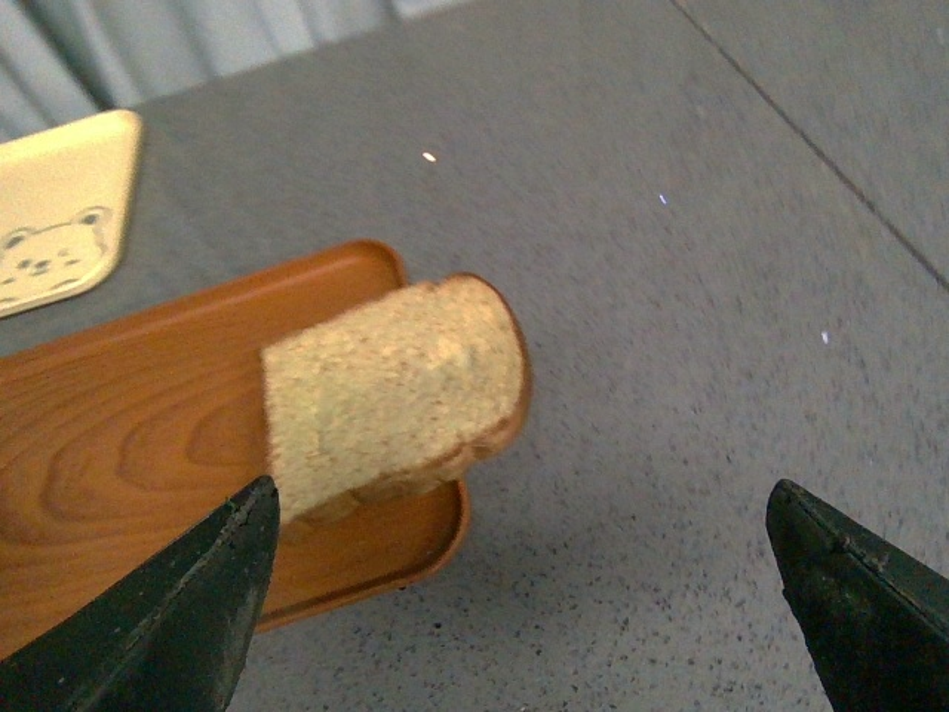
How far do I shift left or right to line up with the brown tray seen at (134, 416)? The left-right offset of the brown tray seen at (134, 416) with respect to the end effector is 210 mm left.
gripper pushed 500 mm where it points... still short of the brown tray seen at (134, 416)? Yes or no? No.
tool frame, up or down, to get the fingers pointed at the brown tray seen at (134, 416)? For pointing at the brown tray seen at (134, 416), the required vertical shift in the end effector's frame is down.
